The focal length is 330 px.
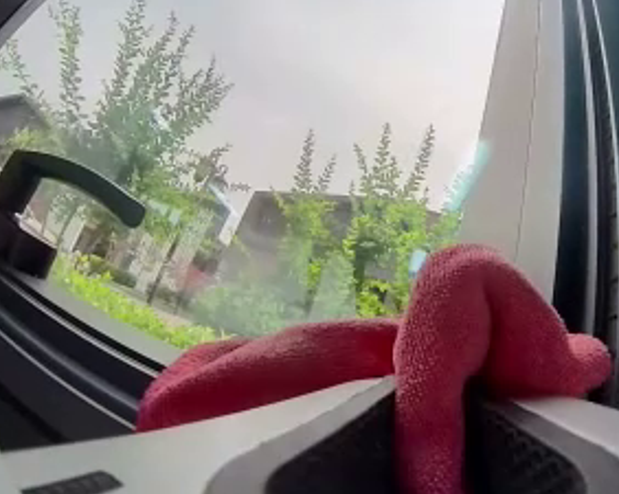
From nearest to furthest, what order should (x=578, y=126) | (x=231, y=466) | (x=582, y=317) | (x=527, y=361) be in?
(x=231, y=466)
(x=527, y=361)
(x=582, y=317)
(x=578, y=126)

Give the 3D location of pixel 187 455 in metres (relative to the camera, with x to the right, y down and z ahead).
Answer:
(-0.026, 0.040, 0.063)

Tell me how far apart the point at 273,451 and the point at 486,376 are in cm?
6.3

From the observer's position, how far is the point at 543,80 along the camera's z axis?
186 mm

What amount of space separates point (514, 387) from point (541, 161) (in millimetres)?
149

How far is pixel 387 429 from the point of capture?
87 millimetres

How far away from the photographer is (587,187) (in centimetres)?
11.7

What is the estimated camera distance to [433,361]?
0.286 ft

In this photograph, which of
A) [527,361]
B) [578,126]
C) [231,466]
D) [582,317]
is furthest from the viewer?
[578,126]

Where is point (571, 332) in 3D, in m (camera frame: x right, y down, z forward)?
(0.103, 0.038, 0.104)

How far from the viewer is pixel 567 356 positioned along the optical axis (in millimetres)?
78

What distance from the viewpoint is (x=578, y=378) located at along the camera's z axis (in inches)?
2.96

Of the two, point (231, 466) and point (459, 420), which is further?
point (459, 420)

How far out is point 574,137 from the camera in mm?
133

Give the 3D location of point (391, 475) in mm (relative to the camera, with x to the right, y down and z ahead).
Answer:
(20, 69, 88)

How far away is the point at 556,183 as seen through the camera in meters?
0.133

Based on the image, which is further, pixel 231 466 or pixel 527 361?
pixel 527 361

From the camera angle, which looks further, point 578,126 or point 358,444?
point 578,126

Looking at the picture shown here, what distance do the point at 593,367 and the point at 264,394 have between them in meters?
0.111

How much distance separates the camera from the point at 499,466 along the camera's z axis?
0.228 feet

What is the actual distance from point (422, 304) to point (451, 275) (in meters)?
0.012

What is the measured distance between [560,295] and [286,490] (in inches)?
4.93

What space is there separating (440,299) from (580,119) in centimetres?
14.7
